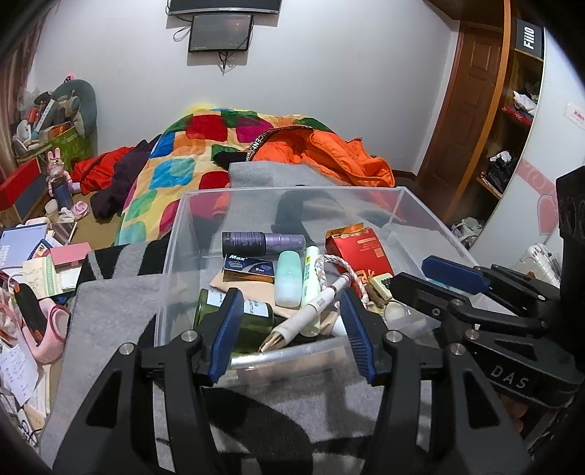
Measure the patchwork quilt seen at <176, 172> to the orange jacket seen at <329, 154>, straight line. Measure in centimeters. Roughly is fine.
41 centimeters.
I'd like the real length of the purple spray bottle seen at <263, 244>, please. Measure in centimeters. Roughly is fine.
9 centimeters.
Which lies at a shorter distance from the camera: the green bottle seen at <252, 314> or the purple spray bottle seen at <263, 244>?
The green bottle.
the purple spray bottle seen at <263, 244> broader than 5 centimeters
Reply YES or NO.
NO.
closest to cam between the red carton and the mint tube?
The mint tube.
